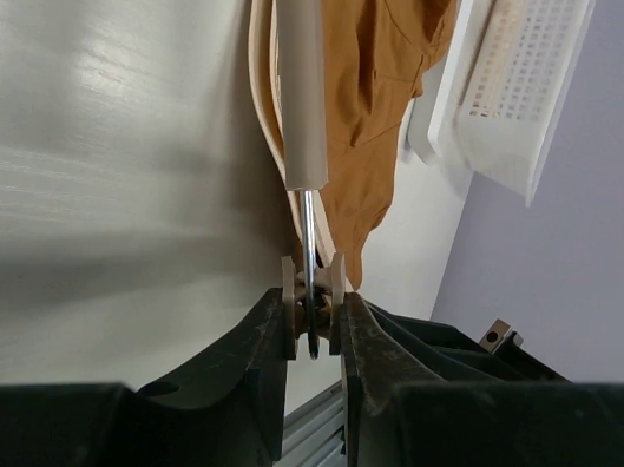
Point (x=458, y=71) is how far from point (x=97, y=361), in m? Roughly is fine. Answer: Approximately 0.48m.
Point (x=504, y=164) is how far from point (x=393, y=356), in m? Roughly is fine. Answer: Approximately 0.53m.
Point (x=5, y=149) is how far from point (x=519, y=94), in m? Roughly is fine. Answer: Approximately 0.51m.
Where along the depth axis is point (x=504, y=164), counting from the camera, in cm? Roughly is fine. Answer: Approximately 56cm.
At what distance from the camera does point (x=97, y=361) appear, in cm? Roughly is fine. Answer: Approximately 16cm.
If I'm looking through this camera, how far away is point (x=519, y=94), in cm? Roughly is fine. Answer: Approximately 51cm.
